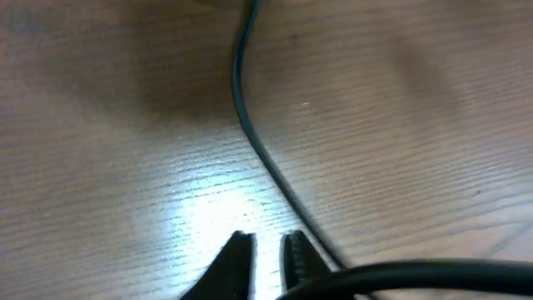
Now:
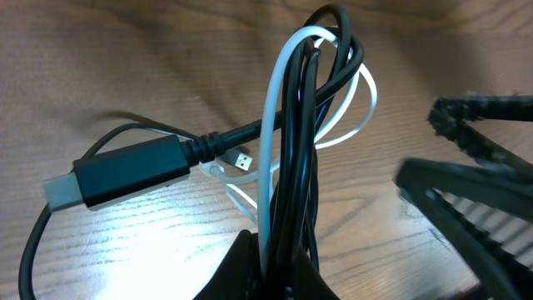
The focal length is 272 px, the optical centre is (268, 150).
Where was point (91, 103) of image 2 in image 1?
[167, 127]
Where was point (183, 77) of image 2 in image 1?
[287, 76]
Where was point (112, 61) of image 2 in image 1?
[191, 63]
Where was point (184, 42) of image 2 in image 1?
[287, 22]
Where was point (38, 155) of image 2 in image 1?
[111, 200]
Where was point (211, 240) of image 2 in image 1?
hidden
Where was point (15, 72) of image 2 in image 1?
[72, 94]
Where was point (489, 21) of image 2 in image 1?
out of view
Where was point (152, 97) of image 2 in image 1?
[246, 110]
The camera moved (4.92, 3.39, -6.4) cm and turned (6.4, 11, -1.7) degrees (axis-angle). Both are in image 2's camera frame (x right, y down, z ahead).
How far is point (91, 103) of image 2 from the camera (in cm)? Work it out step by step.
Match in image 1: (167, 127)
Lens distortion: small
Corrected for the turn = (167, 127) rotated by (-6.4, -11, 1.7) degrees = (103, 153)
Disparity in y = 153 - 103 = 50 px
Pixels from centre = 153 - 150 = 3 px
Depth = (focal length × move down - pixels from centre × move ahead) / disparity = (272 × 3.39 - 3 × (-6.4)) / 50 = (922.08 - (-19.2)) / 50 = 941.28 / 50 = 18.8 cm
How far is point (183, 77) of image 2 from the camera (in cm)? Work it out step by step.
Match in image 1: (287, 76)
Lens distortion: small
Corrected for the turn = (287, 76) rotated by (-6.4, -11, 1.7) degrees = (236, 107)
Disparity in x = 236 - 183 = 53 px
Pixels from centre = 236 - 268 = -32 px
Depth = (focal length × move right - pixels from centre × move ahead) / disparity = (272 × 4.92 - (-32) × (-6.4)) / 53 = (1338.24 - 204.8) / 53 = 1133.44 / 53 = 21.4 cm
